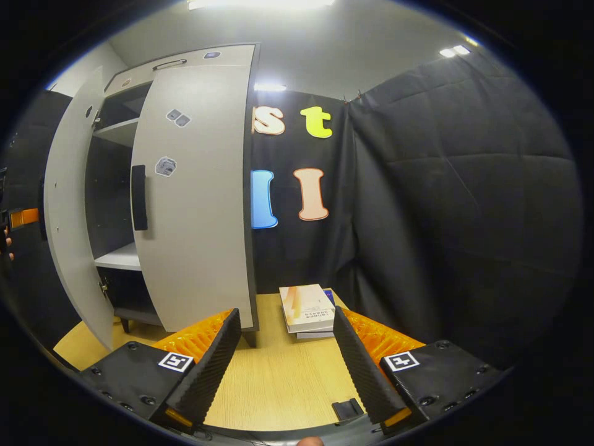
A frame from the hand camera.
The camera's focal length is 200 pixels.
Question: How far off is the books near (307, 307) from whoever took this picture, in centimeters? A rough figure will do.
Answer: ~64 cm

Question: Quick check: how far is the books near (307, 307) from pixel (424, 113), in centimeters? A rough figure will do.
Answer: ~101 cm

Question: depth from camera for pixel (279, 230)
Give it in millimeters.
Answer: ~964 mm

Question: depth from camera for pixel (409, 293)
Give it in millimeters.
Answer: ~710 mm

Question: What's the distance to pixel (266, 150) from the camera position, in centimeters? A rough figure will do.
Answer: ~93 cm

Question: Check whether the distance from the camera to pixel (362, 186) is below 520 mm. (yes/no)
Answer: no

